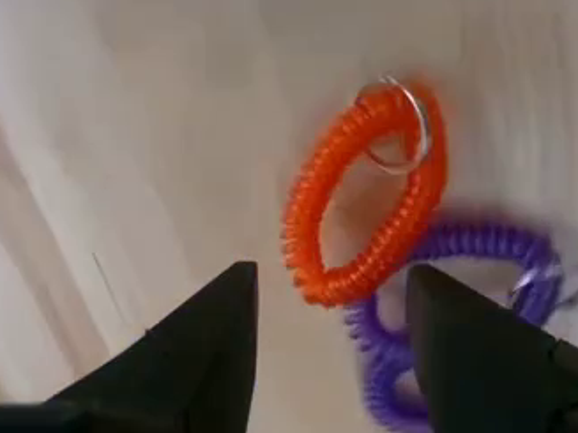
Question: The purple spring keychain near x=485, y=241: move left or right to align with the gripper?
Answer: Left

Question: Would the orange spring keychain near x=361, y=198 be close enough for the gripper fingertips to reach if they can move at most 3 cm in a straight line? Write 1 for yes and 0 for no.
Answer: 0

